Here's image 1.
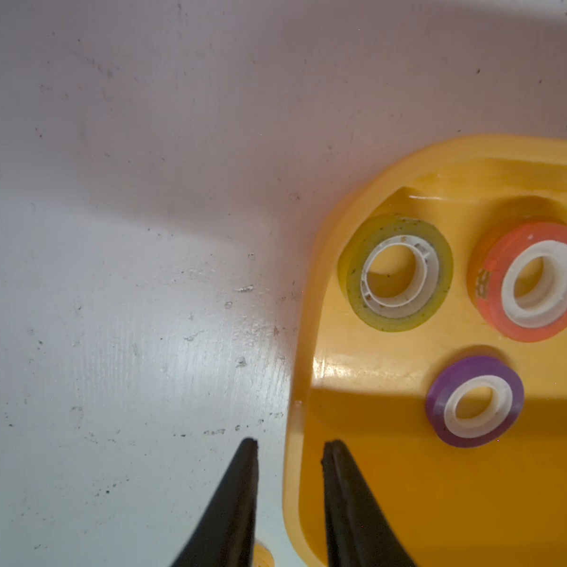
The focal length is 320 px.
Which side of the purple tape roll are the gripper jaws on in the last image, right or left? Left
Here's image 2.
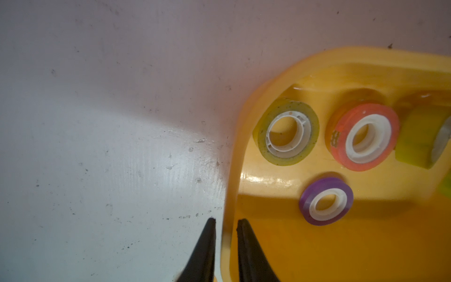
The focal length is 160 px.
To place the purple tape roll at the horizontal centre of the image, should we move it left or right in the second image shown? Left
